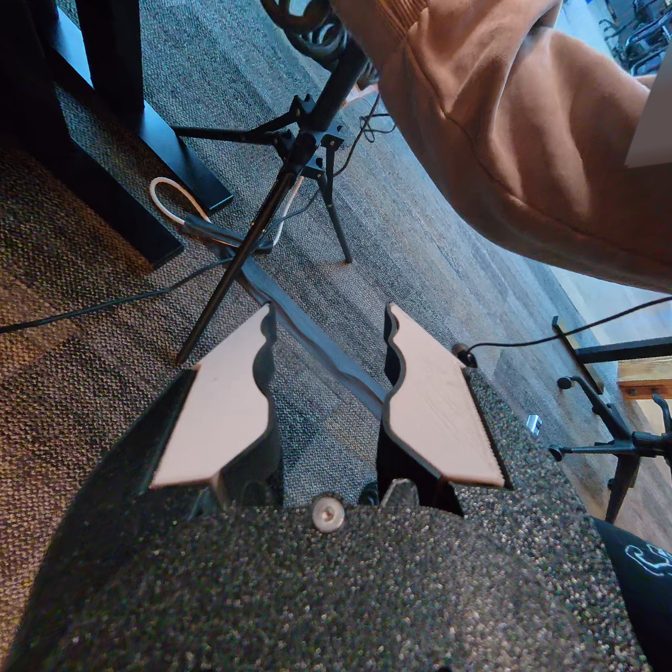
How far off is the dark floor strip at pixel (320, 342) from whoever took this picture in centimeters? 75.3
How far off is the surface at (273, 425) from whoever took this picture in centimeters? 7.4
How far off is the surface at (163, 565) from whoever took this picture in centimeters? 4.5
